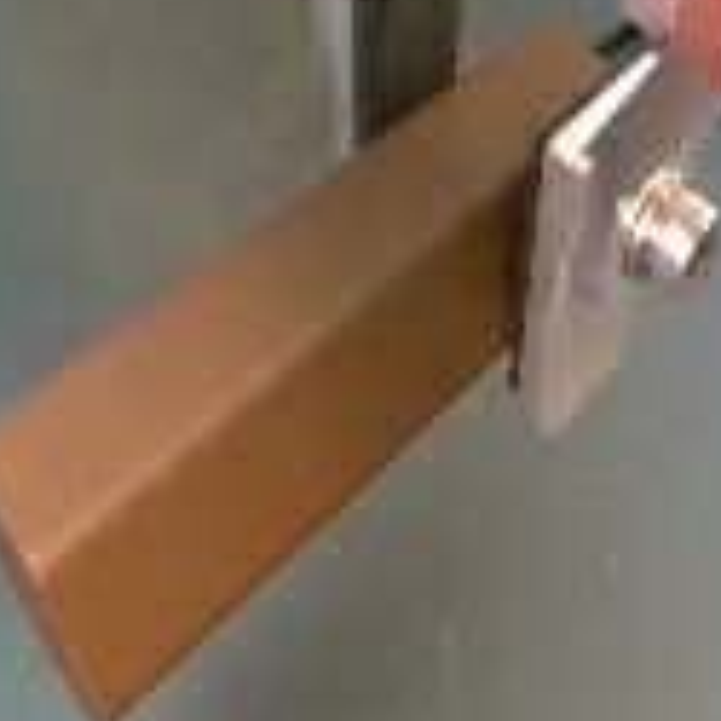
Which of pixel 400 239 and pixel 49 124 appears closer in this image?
pixel 400 239

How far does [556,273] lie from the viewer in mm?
127

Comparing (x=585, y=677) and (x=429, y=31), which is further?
(x=585, y=677)

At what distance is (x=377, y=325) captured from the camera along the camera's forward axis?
12.6 cm

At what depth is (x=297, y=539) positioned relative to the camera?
12.7cm

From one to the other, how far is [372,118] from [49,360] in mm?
105

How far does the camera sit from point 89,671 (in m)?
0.111

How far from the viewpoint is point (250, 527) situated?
0.121 meters

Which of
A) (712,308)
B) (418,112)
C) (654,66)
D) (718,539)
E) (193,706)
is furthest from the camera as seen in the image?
(712,308)

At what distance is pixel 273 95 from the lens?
0.803ft

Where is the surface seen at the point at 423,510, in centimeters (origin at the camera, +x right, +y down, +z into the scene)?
(1.6, 2.8, 22.0)

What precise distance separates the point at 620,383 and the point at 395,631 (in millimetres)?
83

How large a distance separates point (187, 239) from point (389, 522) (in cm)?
7.5

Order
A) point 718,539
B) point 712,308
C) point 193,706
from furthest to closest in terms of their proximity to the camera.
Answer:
point 712,308, point 718,539, point 193,706

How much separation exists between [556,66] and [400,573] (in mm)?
98

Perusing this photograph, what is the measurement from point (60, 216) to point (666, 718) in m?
0.165

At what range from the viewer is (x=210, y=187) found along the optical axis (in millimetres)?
238

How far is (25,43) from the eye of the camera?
0.217 m

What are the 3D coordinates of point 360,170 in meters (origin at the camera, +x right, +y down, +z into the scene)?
(0.000, -0.021, 0.139)

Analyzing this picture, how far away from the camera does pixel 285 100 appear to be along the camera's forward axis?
0.247 metres

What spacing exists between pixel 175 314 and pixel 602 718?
12.3cm

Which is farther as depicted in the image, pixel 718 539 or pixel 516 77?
pixel 718 539

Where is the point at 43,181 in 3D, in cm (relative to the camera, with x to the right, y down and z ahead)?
(-7.4, -3.1, 21.9)
